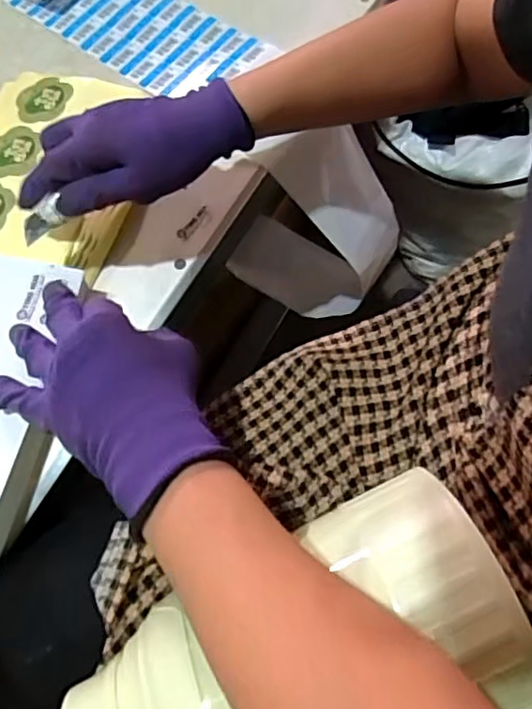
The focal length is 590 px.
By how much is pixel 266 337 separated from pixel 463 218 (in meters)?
0.336

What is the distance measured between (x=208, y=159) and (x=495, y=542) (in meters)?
0.303

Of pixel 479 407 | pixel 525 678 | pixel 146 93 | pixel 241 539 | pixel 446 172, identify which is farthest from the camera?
pixel 446 172

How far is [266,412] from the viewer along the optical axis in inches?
18.06

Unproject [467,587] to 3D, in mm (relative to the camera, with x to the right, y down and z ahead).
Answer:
(107, 120, 332)

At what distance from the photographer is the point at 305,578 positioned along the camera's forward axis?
0.281 metres

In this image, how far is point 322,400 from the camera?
17.74 inches

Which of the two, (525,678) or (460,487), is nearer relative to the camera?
(525,678)

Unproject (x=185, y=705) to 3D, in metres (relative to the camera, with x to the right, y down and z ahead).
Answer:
(-0.043, 0.185, 0.348)

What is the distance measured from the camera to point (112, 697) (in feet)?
1.199

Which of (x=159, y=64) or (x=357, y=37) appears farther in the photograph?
(x=159, y=64)

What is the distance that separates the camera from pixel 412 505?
0.367 meters

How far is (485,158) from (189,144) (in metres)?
0.433

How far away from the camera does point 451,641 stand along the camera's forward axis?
32.2cm

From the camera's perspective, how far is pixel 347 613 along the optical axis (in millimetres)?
275

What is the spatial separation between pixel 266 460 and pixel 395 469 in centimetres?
9.1

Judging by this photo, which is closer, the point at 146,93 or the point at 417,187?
the point at 146,93

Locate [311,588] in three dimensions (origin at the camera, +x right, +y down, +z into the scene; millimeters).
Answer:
(21, 101, 278)

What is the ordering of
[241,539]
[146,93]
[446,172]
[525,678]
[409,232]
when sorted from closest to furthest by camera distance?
1. [241,539]
2. [525,678]
3. [146,93]
4. [446,172]
5. [409,232]

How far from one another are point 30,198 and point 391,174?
47.9 cm

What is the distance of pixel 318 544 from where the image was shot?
37.3cm

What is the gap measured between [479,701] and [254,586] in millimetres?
103

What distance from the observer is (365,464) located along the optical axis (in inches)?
16.95
